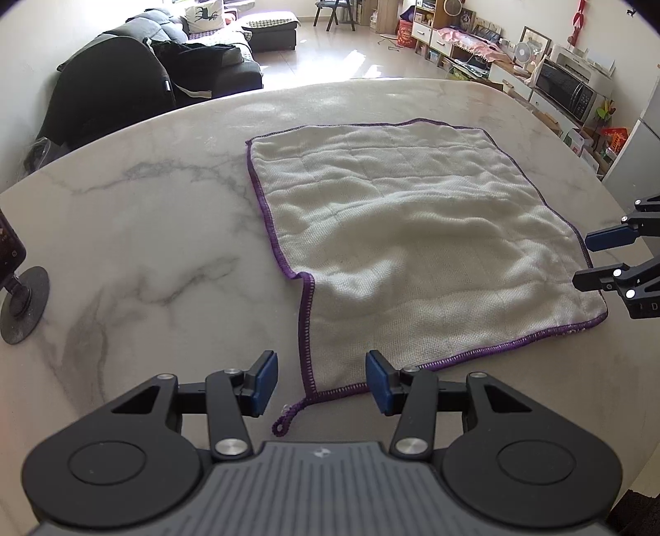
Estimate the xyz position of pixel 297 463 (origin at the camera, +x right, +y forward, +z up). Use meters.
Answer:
(-0.005, 0.054, -0.036)

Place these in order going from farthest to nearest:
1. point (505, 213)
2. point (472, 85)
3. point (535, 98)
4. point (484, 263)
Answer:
point (535, 98) > point (472, 85) > point (505, 213) > point (484, 263)

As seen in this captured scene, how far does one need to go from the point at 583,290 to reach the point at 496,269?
0.087 meters

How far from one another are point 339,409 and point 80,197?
0.339 meters

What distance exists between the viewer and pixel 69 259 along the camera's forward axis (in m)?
0.211

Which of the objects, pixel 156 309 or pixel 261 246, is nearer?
pixel 156 309

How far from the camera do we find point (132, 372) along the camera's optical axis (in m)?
0.166

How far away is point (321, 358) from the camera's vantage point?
0.174m

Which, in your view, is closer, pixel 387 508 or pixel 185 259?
pixel 387 508

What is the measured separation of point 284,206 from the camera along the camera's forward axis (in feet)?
0.779

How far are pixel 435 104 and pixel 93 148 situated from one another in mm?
480

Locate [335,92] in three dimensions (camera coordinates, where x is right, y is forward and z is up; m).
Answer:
(0.020, 0.352, 0.254)

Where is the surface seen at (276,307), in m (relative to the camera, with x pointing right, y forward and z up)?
(-0.028, 0.193, -0.015)

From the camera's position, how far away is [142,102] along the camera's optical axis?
688 mm

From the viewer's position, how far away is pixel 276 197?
0.243 metres

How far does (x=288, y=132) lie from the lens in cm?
29.6

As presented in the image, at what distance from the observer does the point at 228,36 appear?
1.705 metres

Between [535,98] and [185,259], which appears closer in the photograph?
[185,259]

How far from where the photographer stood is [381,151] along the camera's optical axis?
0.921ft

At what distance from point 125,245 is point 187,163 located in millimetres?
108

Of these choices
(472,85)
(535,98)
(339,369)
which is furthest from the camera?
(535,98)

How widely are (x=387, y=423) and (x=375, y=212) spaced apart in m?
0.144

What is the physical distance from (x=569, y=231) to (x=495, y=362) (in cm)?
17.7
